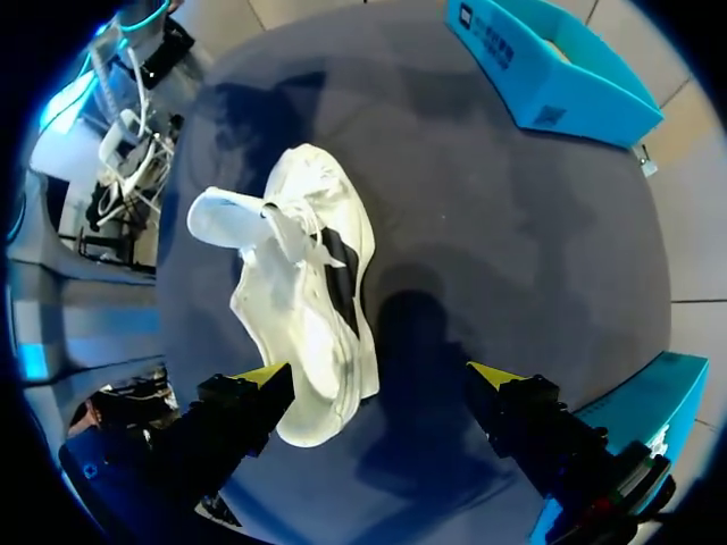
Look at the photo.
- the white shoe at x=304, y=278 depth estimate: 15cm
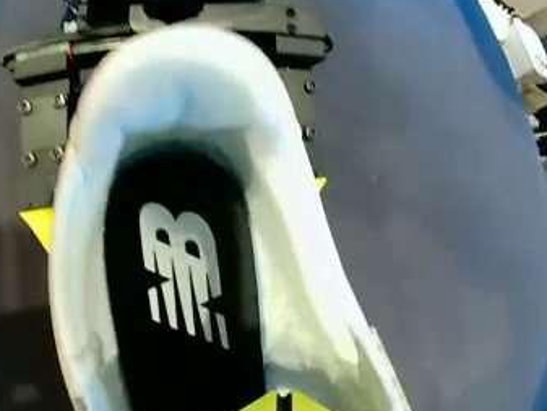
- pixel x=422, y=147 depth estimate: 23cm
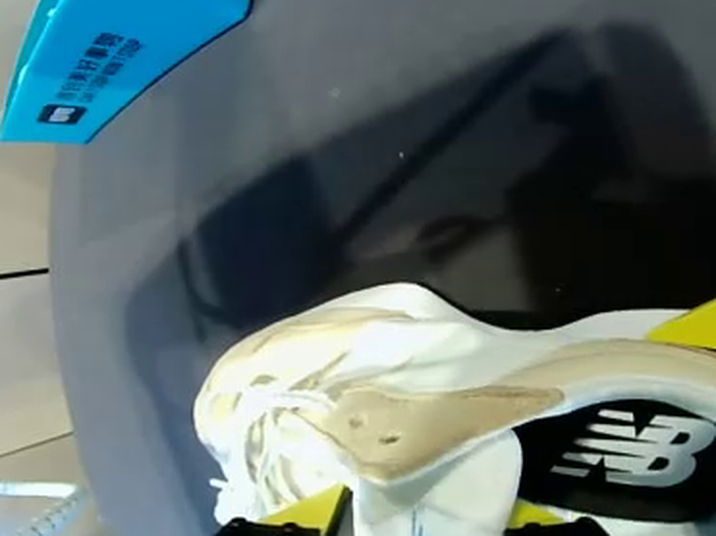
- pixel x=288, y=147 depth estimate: 24cm
